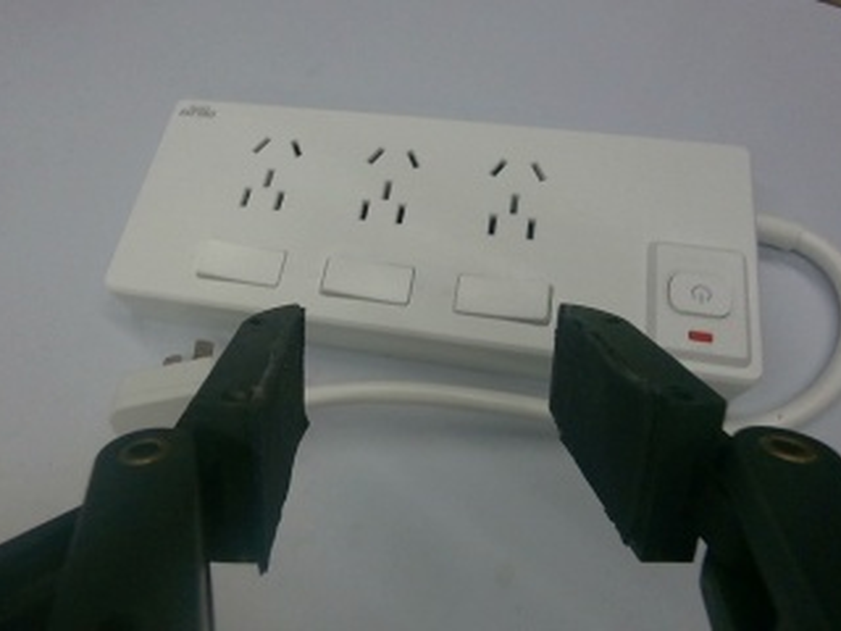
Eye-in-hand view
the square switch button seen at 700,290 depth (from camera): 6.7 in
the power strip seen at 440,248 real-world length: 8.3 in
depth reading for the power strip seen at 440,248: 7.4 in
